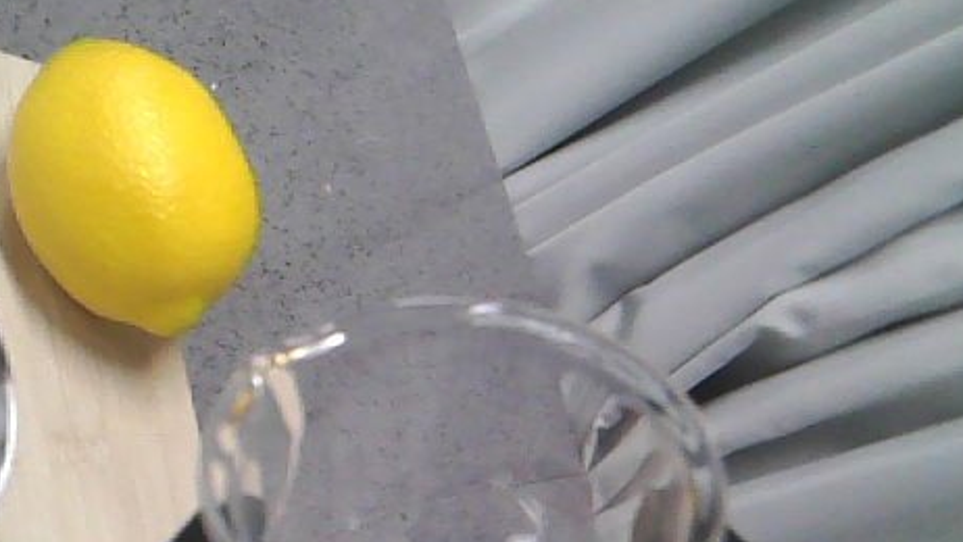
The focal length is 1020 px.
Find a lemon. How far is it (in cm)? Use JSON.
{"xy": [130, 176], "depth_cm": 27.5}
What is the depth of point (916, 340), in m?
0.51
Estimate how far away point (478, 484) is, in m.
0.13
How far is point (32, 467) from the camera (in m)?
0.28
